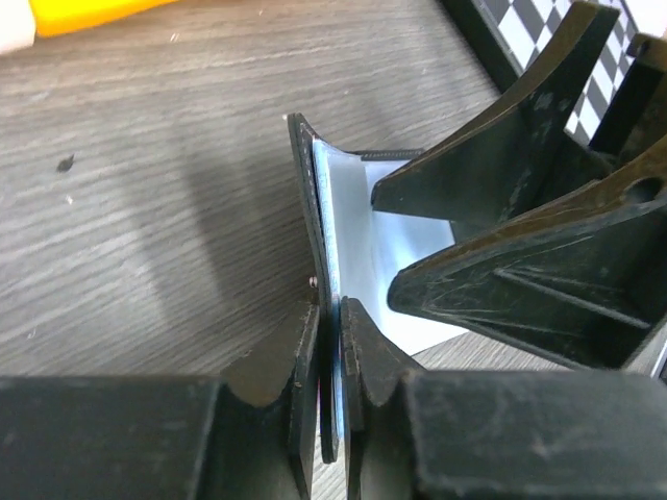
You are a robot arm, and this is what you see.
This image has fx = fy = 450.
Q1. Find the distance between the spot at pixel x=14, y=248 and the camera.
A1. about 0.132 m

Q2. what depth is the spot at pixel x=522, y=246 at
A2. about 0.133 m

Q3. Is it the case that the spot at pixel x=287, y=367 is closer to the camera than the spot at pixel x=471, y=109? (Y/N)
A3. Y

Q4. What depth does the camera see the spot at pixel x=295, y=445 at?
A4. about 0.076 m

